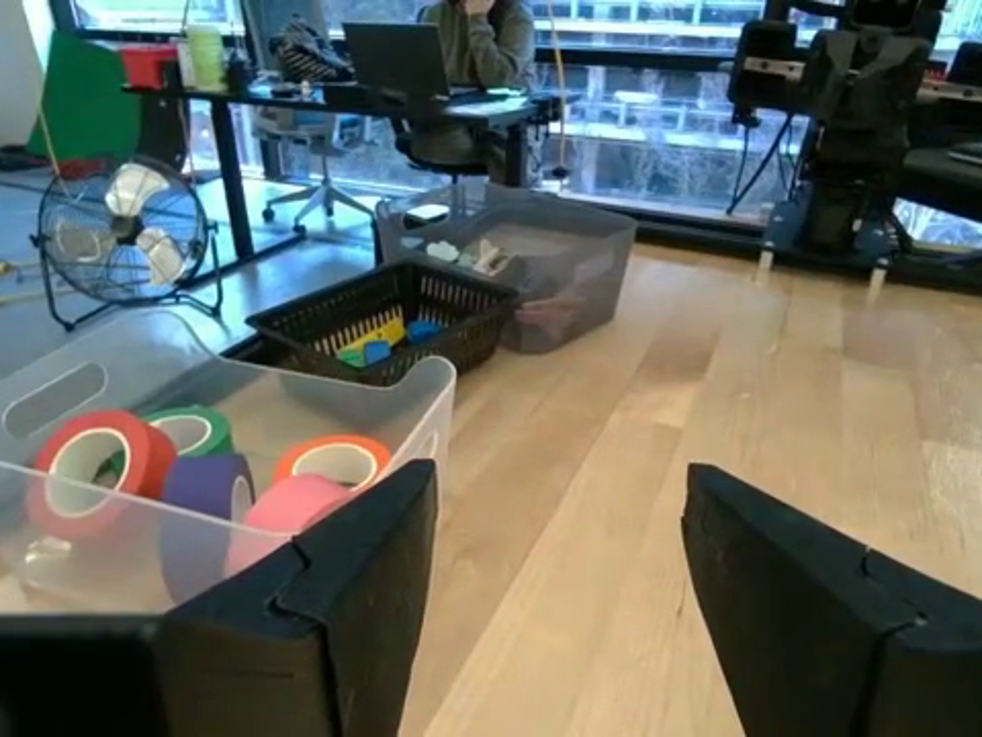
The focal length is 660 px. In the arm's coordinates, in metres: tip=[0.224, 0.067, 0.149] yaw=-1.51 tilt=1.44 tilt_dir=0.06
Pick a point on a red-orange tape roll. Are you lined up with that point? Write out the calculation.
Red-orange tape roll: at (72, 512)
Going straight down, the gripper lands: below the picture
Gap right in the picture ≈ -0.178 m
Gap up in the picture ≈ 0.122 m
Picture right, in the arm's axes = (cos(yaw), sin(yaw)) = (cos(-1.51), sin(-1.51)) = (0.061, -0.998)
Picture up, in the arm's axes = (-sin(yaw), cos(yaw)) = (0.998, 0.061)
Move = gap right × picture right + gap up × picture up = -0.178 × (0.061, -0.998) + 0.122 × (0.998, 0.061) = (0.111, 0.185) m
New position = tip + move = (0.224, 0.067) + (0.111, 0.185) = (0.335, 0.252) m
Distance to move = √(0.111² + 0.185²) = 0.216 m
Lined up (within 0.02 m)? 0.216 ≥ 0.02, so no
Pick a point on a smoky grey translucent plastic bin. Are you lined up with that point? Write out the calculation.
Smoky grey translucent plastic bin: at (142, 367)
Going straight down, the gripper lands: below the picture
Gap right in the picture ≈ -0.203 m
Gap up in the picture ≈ 0.238 m
Picture right, in the arm's axes = (cos(yaw), sin(yaw)) = (cos(-1.51), sin(-1.51)) = (0.061, -0.998)
Picture up, in the arm's axes = (-sin(yaw), cos(yaw)) = (0.998, 0.061)
Move = gap right × picture right + gap up × picture up = -0.203 × (0.061, -0.998) + 0.238 × (0.998, 0.061) = (0.225, 0.217) m
New position = tip + move = (0.224, 0.067) + (0.225, 0.217) = (0.449, 0.284) m
Distance to move = √(0.225² + 0.217²) = 0.313 m
Lined up (within 0.02 m)? 0.313 ≥ 0.02, so no
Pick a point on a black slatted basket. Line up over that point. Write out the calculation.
Black slatted basket: at (414, 289)
Going straight down, the gripper lands: below the picture
Gap right in the picture ≈ -0.071 m
Gap up in the picture ≈ 0.412 m
Picture right, in the arm's axes = (cos(yaw), sin(yaw)) = (cos(-1.51), sin(-1.51)) = (0.061, -0.998)
Picture up, in the arm's axes = (-sin(yaw), cos(yaw)) = (0.998, 0.061)
Move = gap right × picture right + gap up × picture up = -0.071 × (0.061, -0.998) + 0.412 × (0.998, 0.061) = (0.407, 0.096) m
New position = tip + move = (0.224, 0.067) + (0.407, 0.096) = (0.631, 0.163) m
Distance to move = √(0.407² + 0.096²) = 0.418 m
Lined up before the move (within 0.02 m)? 0.418 ≥ 0.02, so no
